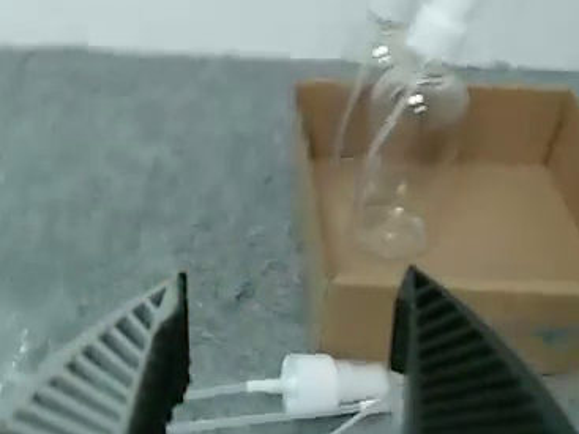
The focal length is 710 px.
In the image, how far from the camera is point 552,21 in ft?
1.634

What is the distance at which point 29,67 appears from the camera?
1.508ft

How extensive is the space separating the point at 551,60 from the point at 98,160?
333mm

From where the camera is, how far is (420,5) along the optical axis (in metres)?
0.316

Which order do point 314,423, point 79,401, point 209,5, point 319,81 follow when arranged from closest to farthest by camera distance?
point 79,401
point 314,423
point 319,81
point 209,5

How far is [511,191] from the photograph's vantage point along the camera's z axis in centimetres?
40.5

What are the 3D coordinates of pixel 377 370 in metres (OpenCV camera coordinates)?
(0.035, 0.060, 0.287)

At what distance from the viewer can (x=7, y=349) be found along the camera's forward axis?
0.959ft

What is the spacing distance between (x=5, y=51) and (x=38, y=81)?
1.89 inches

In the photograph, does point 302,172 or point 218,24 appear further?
point 218,24

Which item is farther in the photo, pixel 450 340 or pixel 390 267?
pixel 390 267

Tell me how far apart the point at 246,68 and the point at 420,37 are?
0.215 m

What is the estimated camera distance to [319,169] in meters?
0.399

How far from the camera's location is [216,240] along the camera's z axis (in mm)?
354

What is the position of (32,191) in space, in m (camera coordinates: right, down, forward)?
(-0.135, -0.013, 0.368)

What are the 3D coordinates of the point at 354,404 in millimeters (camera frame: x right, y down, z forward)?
(25, 72, 280)

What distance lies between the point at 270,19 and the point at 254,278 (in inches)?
8.63

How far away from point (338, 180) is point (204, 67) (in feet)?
0.483

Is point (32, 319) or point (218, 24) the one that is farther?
point (218, 24)

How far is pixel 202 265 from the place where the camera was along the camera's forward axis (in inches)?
13.37

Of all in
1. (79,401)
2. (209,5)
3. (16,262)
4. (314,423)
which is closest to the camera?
(79,401)

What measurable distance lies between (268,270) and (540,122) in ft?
0.596

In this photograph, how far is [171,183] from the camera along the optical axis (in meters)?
0.384
